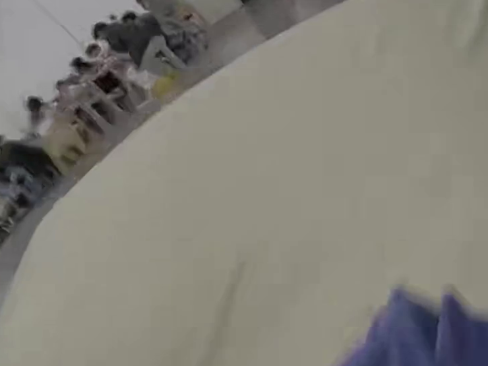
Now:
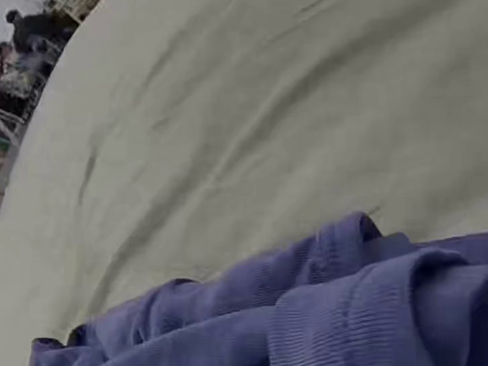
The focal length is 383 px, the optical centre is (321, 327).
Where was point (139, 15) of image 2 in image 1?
[95, 309]
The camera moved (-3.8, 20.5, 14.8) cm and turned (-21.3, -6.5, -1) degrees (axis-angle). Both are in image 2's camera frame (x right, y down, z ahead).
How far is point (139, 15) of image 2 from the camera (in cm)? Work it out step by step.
Same point in image 1: (95, 309)
Lens distortion: too large to triangulate
Depth by eye ≈ 38.2 cm
